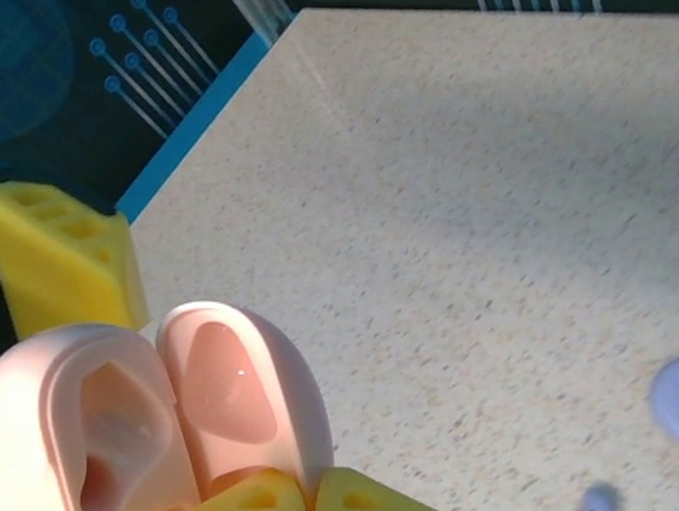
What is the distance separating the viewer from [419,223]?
1.570 ft

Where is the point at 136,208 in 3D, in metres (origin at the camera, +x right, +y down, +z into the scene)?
(-0.242, -0.056, 0.713)

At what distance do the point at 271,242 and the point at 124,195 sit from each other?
0.952ft

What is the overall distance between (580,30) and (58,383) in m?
0.531

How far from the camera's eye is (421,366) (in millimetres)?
409

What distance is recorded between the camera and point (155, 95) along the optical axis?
0.739 meters

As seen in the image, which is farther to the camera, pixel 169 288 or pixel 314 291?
pixel 169 288

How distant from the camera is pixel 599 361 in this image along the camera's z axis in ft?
1.172

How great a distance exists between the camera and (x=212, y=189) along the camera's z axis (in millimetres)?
640

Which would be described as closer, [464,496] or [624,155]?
[464,496]

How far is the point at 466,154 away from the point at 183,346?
431 mm

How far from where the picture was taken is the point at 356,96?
0.607 m

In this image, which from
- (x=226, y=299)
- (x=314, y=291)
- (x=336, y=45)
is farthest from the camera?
(x=336, y=45)

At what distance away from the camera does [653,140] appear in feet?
1.387

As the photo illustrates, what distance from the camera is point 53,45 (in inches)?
25.26

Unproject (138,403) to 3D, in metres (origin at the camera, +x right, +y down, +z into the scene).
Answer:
(-0.031, 0.023, 0.092)

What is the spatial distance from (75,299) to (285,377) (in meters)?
0.090
